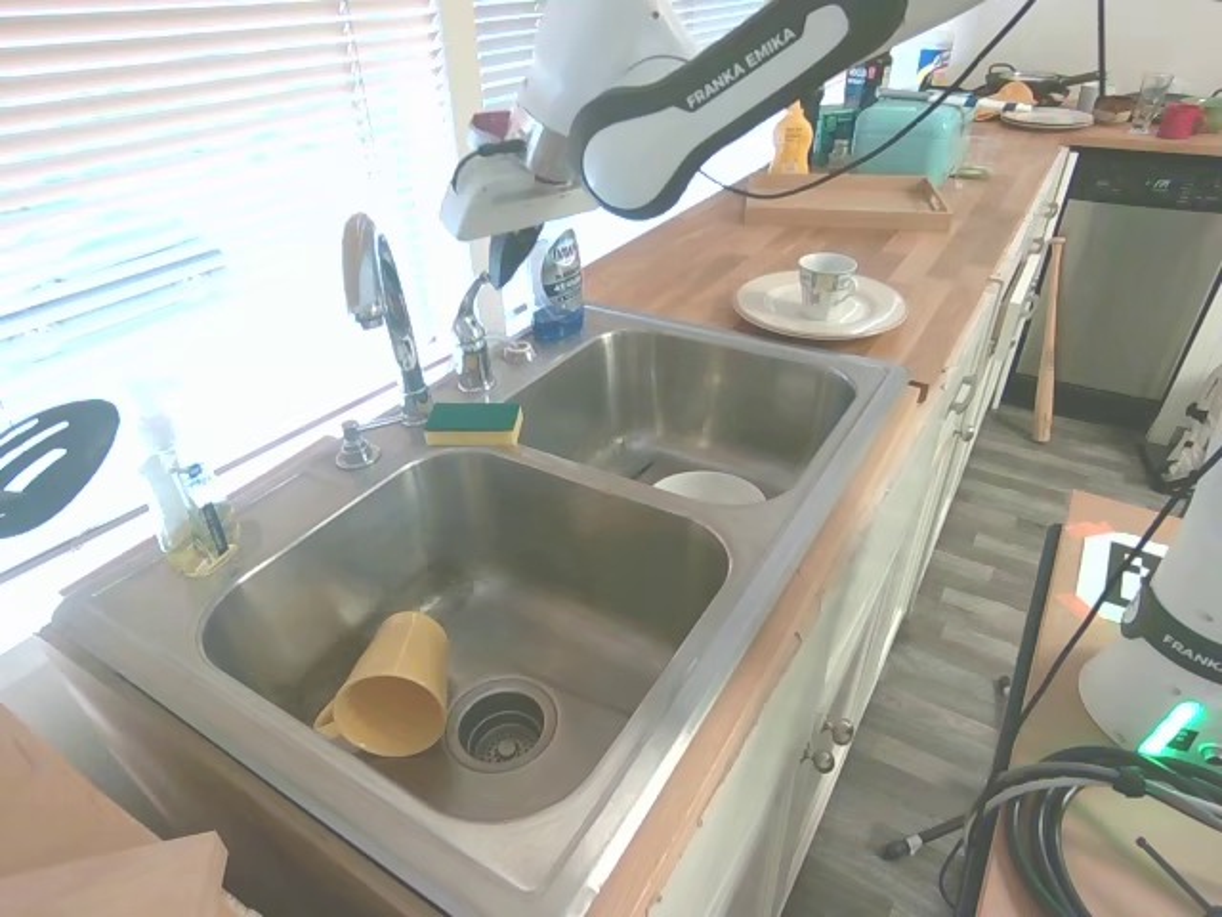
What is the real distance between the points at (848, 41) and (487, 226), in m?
0.361
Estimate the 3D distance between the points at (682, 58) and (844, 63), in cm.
15.8
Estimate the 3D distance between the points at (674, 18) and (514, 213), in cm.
22.5
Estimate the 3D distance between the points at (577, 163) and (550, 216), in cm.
19.4
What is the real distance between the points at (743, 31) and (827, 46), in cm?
5.6
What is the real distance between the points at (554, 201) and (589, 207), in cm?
5.9
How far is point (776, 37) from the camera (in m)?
0.491
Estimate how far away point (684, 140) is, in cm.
54.4
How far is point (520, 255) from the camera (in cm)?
81.0
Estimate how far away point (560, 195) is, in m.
0.756
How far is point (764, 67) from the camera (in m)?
0.504
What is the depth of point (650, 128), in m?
0.543
